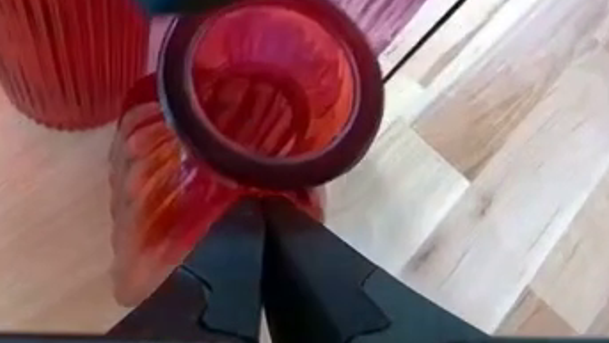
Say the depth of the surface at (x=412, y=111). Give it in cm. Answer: 27.9 centimetres.
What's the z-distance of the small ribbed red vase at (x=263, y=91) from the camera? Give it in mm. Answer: 106 millimetres.
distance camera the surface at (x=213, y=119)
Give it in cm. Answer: 10.2 centimetres.
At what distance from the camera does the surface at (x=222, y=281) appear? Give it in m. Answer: 0.071 metres.
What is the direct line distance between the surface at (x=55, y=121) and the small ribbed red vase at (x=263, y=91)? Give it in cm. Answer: 10.0 centimetres.
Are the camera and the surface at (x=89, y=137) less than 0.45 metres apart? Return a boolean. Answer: True
